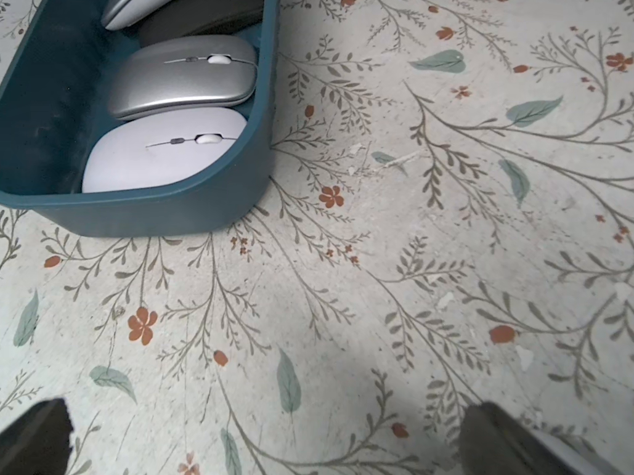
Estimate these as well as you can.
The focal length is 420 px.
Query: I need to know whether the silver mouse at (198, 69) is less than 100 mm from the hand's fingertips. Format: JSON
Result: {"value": false}
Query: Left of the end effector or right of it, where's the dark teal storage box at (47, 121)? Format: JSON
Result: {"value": "left"}
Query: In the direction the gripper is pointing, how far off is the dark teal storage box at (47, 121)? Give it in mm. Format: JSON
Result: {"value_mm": 195}
